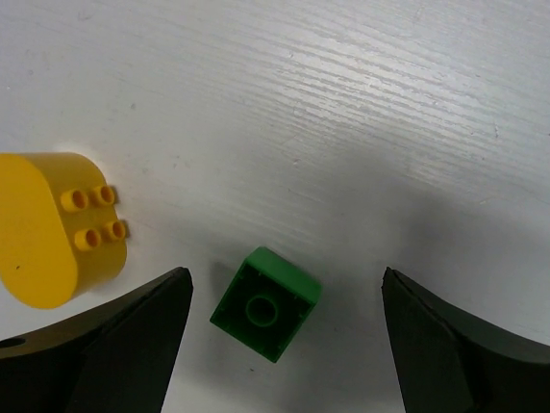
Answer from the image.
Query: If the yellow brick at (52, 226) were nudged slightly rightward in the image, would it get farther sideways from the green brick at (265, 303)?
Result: no
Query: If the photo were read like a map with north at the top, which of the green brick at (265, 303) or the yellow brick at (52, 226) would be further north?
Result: the yellow brick
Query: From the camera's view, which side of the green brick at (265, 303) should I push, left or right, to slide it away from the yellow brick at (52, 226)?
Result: left
